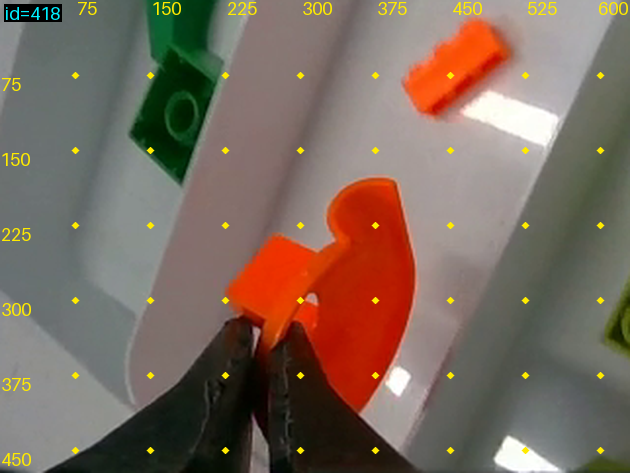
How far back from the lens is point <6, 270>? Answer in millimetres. 253 mm
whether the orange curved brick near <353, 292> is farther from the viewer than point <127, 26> no
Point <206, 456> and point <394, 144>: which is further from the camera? point <394, 144>
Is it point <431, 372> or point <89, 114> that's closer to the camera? point <431, 372>
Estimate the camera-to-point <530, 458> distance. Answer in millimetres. 172 mm
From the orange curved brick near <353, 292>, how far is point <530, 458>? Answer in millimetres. 64 mm
